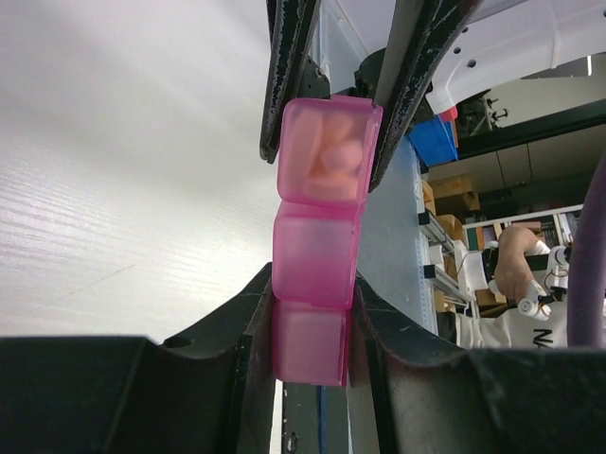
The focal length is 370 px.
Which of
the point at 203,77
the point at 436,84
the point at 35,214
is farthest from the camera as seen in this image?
the point at 436,84

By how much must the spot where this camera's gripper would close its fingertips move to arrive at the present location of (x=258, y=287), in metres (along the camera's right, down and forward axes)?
(-0.017, 0.000, -0.033)

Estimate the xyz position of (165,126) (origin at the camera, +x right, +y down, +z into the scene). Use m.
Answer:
(-0.104, -0.074, 0.269)

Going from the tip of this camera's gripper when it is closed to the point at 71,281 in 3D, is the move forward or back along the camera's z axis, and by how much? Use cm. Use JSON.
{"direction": "forward", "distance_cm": 4.7}

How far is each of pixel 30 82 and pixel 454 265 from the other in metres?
1.011

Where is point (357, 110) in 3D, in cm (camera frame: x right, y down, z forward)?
(1.2, -2.9, 9.2)

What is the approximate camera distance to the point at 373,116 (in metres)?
0.092

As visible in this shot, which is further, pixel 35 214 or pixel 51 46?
pixel 51 46

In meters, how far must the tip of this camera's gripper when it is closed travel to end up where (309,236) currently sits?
0.054

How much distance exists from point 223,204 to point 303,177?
0.227 metres

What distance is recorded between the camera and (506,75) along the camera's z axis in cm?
34.8

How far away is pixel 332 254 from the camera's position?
0.323ft

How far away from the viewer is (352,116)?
0.091 m

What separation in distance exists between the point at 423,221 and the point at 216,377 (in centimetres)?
84.5

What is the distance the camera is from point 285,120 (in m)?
0.092

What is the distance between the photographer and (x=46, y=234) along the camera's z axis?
0.622 ft

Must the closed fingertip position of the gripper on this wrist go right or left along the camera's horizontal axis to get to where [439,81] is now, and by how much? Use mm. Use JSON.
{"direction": "right", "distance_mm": 128}

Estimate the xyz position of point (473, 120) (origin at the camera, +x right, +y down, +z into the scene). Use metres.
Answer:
(1.973, -1.273, 4.369)

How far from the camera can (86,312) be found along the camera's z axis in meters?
0.200

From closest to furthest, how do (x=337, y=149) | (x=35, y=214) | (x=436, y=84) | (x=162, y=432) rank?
1. (x=162, y=432)
2. (x=337, y=149)
3. (x=35, y=214)
4. (x=436, y=84)

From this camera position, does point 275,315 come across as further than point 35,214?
No

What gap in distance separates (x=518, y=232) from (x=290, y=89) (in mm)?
984

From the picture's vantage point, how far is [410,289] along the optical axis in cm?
70.2

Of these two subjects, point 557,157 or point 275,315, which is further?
point 557,157

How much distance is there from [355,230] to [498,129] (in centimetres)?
443.2

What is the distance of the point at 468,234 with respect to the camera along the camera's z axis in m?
3.819

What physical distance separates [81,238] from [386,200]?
0.547 metres
